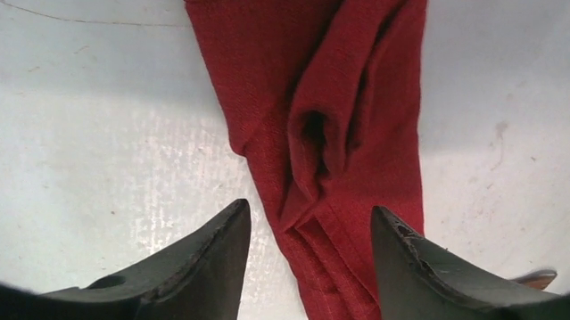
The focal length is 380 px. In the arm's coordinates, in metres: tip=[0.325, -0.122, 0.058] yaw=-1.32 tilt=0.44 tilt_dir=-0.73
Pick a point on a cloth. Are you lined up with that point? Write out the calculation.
Cloth: pixel (307, 18)
Spot straight below the gripper: (288, 175)
Offset right in the picture ≈ 0.013 m
Offset up in the picture ≈ 0.065 m
Picture right, in the arm's axes = (cos(yaw), sin(yaw)) = (cos(-1.32), sin(-1.32)) = (0.248, -0.969)
Picture up, in the arm's axes = (-sin(yaw), cos(yaw)) = (0.969, 0.248)
Move = offset right · picture right + offset up · picture up = 0.013 · (0.248, -0.969) + 0.065 · (0.969, 0.248) = (0.066, 0.004) m
Target = tip + move = (0.325, -0.122) + (0.066, 0.004) = (0.391, -0.118) m
Distance to move = √(0.066² + 0.004²) = 0.066 m
Lined up (within 0.02 m)? 0.066 ≥ 0.02, so no
